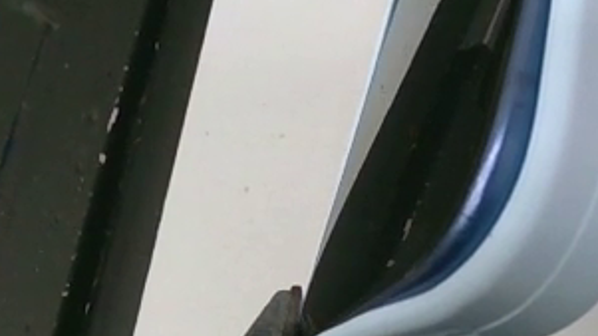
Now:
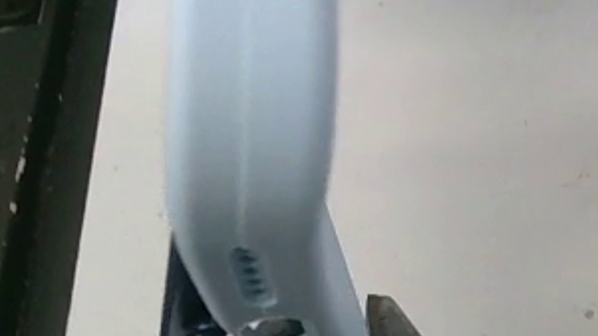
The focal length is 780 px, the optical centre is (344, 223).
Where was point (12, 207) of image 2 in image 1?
[101, 158]
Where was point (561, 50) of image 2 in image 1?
out of view
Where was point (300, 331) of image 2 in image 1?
on the gripper
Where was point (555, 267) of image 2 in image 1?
out of view
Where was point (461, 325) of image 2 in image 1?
out of view
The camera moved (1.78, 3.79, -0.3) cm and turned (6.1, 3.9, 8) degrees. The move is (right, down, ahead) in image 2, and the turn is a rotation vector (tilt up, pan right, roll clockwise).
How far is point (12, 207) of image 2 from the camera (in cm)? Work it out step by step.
Same point in image 1: (101, 158)
Lens distortion: small
Corrected for the turn = (101, 158) rotated by (-6.1, -3.9, -8) degrees = (41, 279)
Shift in y = 279 - 207 = 72 px
Pixels from centre = 279 - 223 = 56 px
Depth = (focal length * move down - pixels from centre * move ahead) / shift = (780 * 3.79 - 56 * (-0.3)) / 72 = (2956.2 - (-16.8)) / 72 = 2973 / 72 = 41.3 cm
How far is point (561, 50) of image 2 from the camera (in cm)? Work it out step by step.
Same point in image 1: out of view, so can't triangulate
Depth ≈ 40.4 cm
